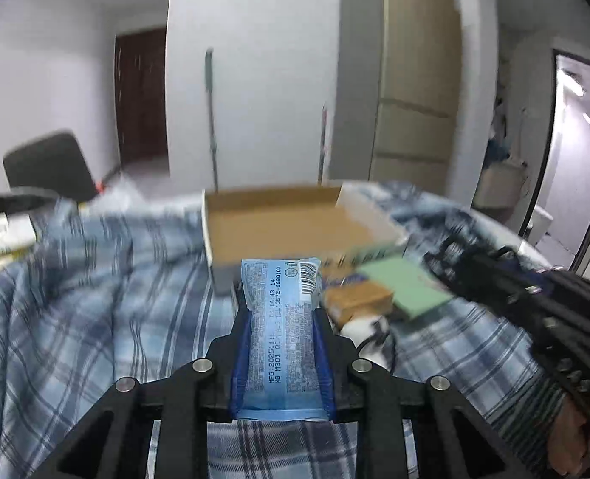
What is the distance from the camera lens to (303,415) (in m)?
0.08

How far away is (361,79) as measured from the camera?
3.503 feet

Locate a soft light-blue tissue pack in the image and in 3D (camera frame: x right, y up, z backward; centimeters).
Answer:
[281,301], at (-0.6, -2.7, -11.3)

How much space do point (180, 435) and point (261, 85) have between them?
147.9 centimetres

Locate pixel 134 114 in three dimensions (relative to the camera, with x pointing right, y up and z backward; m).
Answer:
(-2.320, 1.876, -2.993)

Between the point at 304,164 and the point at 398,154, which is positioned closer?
the point at 398,154

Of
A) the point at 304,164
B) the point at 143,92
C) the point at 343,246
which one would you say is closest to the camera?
the point at 343,246

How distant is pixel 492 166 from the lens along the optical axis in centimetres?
143.7

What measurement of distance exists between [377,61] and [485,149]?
1051 millimetres

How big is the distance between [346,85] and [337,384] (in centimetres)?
147.2

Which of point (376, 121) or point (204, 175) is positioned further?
point (204, 175)

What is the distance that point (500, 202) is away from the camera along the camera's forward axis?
168.1cm

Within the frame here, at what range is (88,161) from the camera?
2219mm

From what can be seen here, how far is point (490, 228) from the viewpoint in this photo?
1.537 ft

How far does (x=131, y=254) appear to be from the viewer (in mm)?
256

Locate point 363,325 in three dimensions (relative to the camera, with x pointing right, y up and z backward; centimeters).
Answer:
(5.2, -6.4, -18.4)

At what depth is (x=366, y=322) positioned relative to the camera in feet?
0.61

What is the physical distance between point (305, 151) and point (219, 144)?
0.50m
